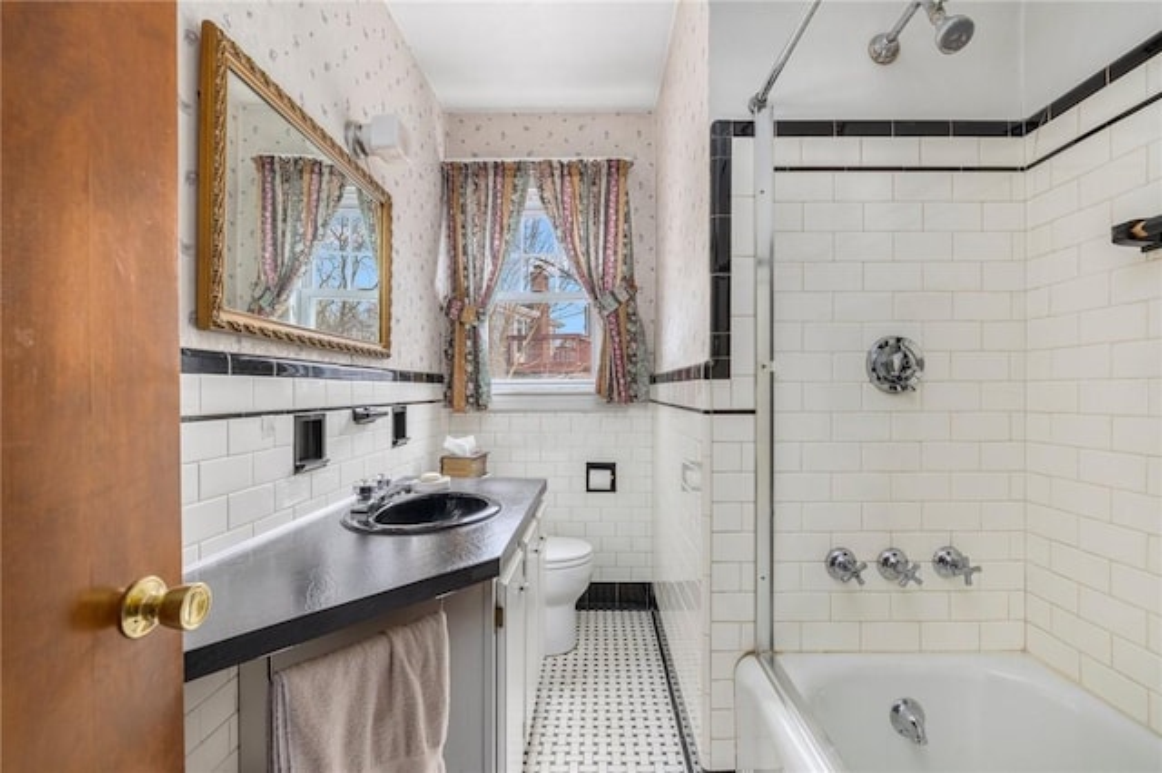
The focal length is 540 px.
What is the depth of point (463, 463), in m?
2.373
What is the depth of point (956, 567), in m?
1.574
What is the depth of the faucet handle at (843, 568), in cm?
156.8
